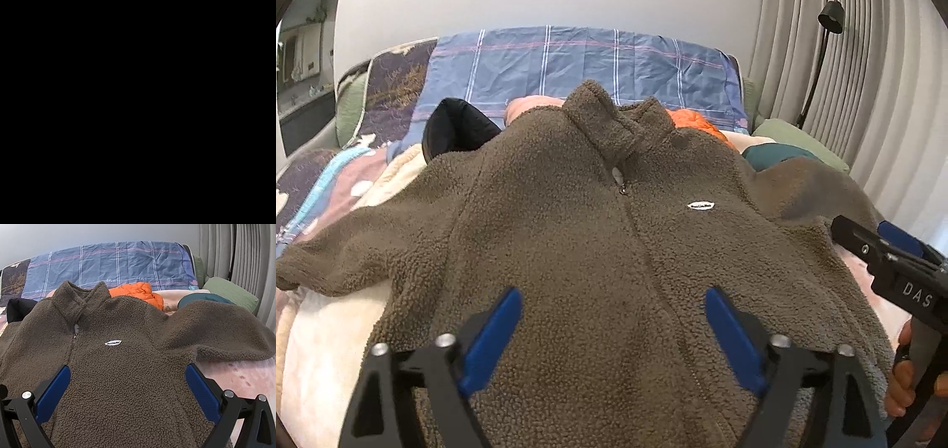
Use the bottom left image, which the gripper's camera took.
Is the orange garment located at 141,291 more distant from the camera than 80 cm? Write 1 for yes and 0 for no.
0
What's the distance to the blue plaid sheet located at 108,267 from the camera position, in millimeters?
about 979 mm
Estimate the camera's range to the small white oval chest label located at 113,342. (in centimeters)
about 33.9 cm
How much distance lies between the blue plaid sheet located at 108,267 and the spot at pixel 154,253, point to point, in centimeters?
about 40.8 cm
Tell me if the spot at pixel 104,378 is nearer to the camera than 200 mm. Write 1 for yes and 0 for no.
0
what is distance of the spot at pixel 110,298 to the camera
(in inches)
about 15.8 in
